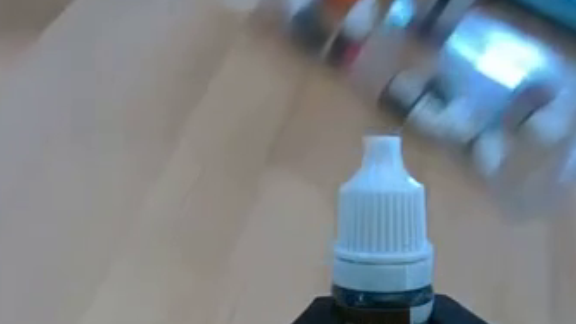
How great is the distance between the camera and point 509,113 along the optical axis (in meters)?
0.436

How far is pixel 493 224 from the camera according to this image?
352 mm

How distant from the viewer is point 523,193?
38.3cm

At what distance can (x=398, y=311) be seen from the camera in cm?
8.8

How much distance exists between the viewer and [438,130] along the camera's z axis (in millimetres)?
384

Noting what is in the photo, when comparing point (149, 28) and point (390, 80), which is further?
point (390, 80)

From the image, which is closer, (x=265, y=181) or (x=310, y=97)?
(x=265, y=181)

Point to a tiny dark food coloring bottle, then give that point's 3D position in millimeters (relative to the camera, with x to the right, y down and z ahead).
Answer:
(379, 279), at (15, 19, 89)

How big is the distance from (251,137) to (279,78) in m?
0.059

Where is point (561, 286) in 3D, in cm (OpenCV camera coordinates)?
(17.2, 7.8, 33.8)

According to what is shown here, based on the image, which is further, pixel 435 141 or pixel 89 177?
pixel 435 141

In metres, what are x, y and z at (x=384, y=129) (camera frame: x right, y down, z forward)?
(0.064, -0.021, 0.374)

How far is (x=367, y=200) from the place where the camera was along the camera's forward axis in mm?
92

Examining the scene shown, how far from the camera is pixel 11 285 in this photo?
22.8cm

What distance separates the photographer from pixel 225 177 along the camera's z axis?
0.302 m

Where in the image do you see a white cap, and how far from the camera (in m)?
(377, 208), 0.091 m

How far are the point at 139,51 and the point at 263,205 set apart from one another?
0.122 m

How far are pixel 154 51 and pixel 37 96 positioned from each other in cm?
7.7

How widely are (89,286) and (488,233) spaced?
237mm
